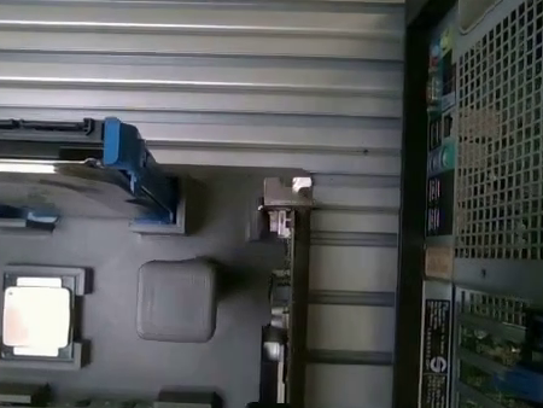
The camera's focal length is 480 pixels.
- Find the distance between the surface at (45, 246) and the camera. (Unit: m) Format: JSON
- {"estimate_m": 0.303}
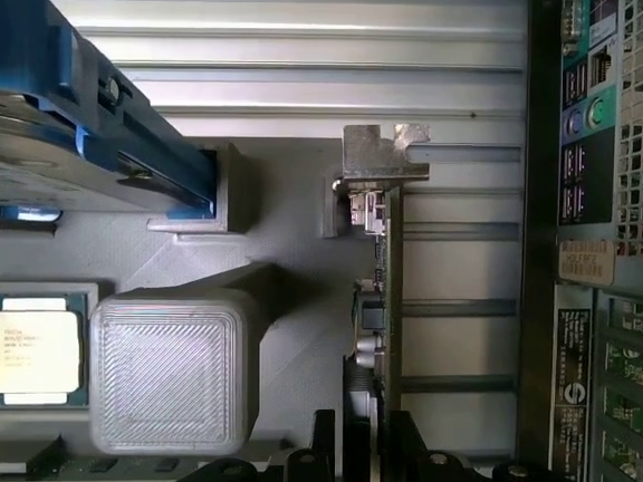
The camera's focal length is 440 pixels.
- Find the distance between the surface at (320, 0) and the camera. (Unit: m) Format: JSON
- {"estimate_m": 0.226}
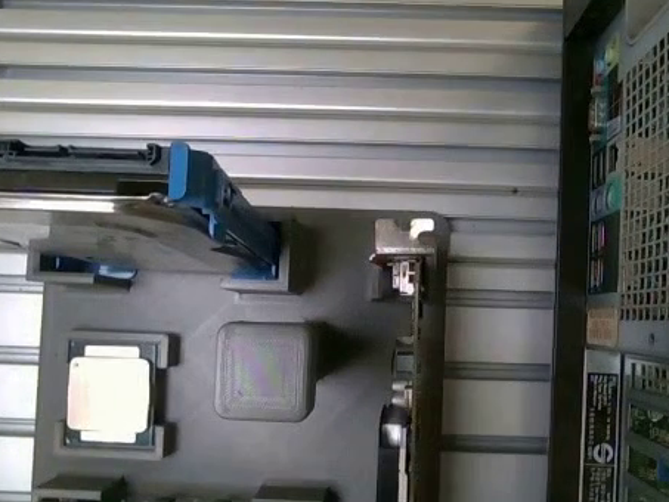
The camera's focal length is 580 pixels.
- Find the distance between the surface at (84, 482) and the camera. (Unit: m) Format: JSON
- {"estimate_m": 0.300}
